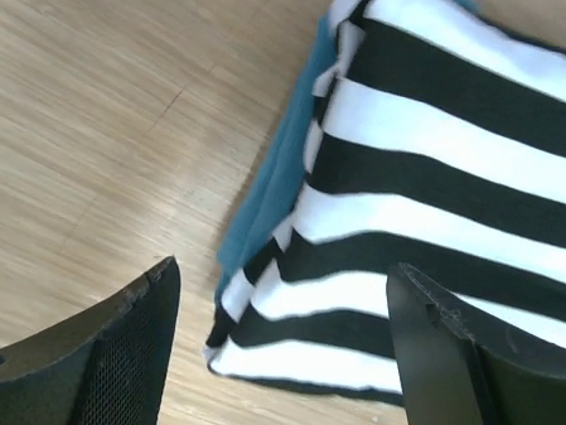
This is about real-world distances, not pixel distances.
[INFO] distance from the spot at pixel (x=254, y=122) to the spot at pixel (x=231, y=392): 16 centimetres.
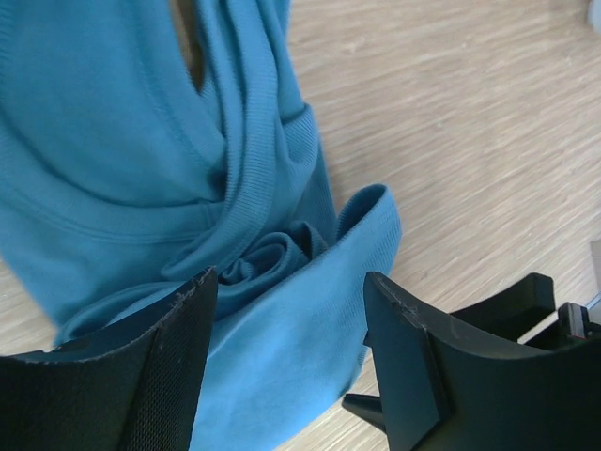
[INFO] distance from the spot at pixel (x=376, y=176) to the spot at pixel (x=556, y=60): 22 centimetres.
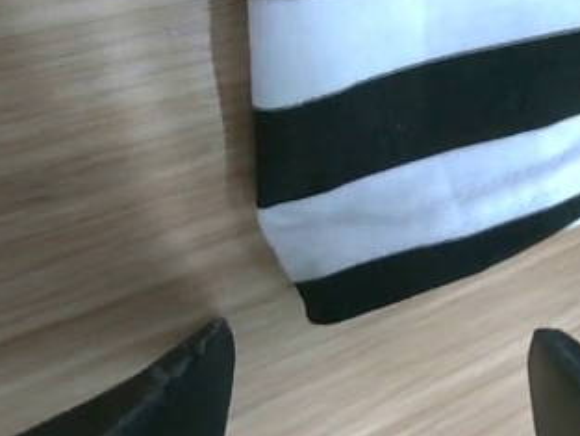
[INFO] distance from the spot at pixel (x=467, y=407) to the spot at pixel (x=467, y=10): 11 centimetres.
